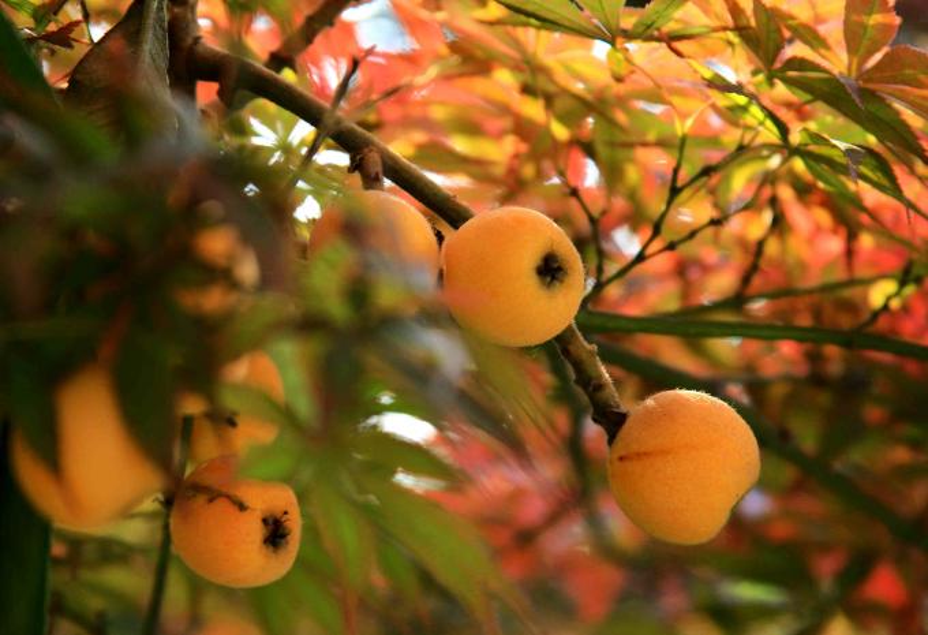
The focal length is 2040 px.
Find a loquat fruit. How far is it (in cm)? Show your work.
Location: (86, 458)
Endpoints: (82, 529), (93, 363)
Span in pixels = sqrt((93 - 82)**2 + (529 - 363)**2) = 166 px
Real span ~ 3.9 cm
Distance from the camera = focal length * real span / span in pixels = 2040 * 3.9 / 166 = 47.9 cm
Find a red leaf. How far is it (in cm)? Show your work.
Location: (59, 36)
Endpoints: (27, 40), (82, 23)
Span in pixels = sqrt((82 - 27)**2 + (40 - 23)**2) = 58 px
Real span ~ 1.8 cm
Distance from the camera = focal length * real span / span in pixels = 2040 * 1.8 / 58 = 63.3 cm
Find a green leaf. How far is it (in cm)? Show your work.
Location: (438, 545)
Endpoints: (365, 478), (490, 602)
Span in pixels = sqrt((490 - 365)**2 + (602 - 478)**2) = 176 px
Real span ~ 4.7 cm
Distance from the camera = focal length * real span / span in pixels = 2040 * 4.7 / 176 = 54.5 cm
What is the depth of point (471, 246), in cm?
59.3
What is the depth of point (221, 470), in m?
0.59
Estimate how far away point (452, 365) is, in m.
0.44
